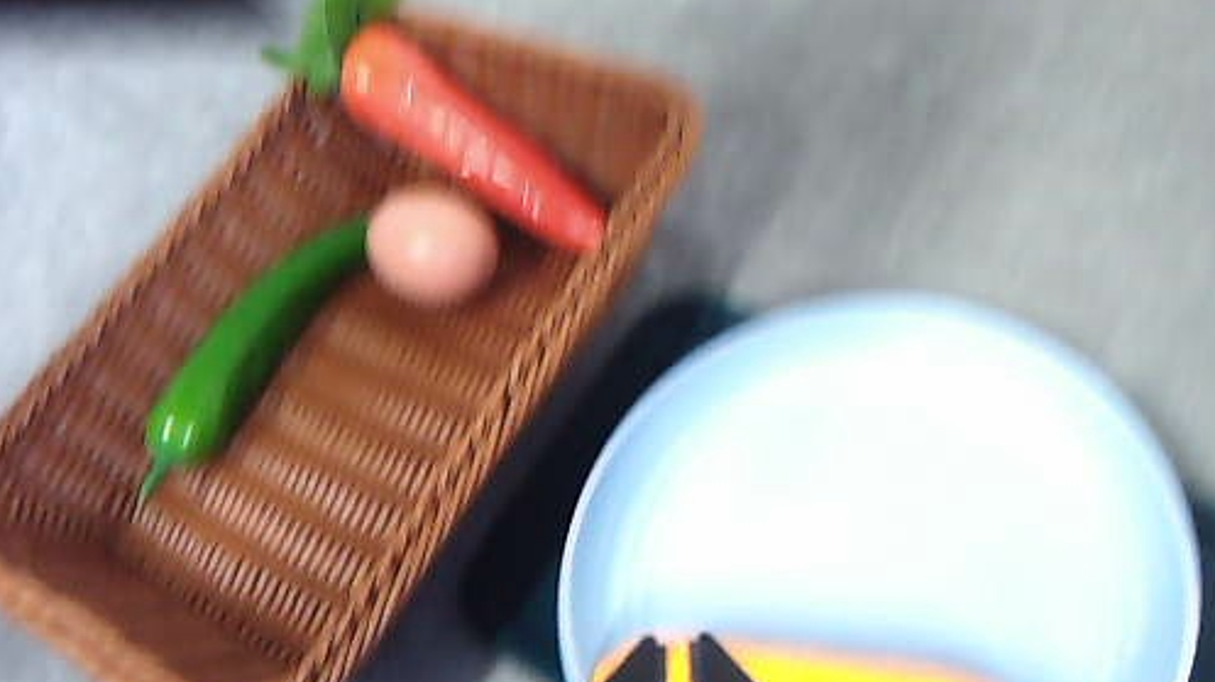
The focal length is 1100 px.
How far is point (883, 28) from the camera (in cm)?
51.8
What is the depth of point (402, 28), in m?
0.485
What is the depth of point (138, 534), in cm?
44.5
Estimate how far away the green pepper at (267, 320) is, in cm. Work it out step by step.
True size ≈ 13.6 cm
Edges: (142, 485), (341, 225)
Size in the image = √((341 - 142)² + (485 - 225)²) = 327 px
Distance from the camera = focal length × true size / size in the image = 1100 × 13.6 / 327 = 45.7 cm
